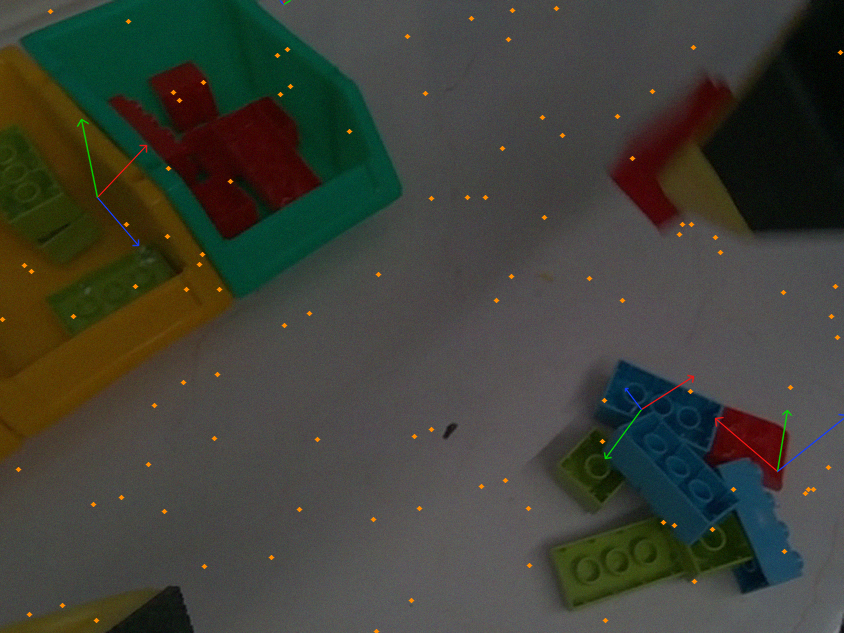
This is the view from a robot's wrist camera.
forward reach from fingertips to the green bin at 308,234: 30.0 centimetres
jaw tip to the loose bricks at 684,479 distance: 26.3 centimetres
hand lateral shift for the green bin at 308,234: left: 11.3 centimetres
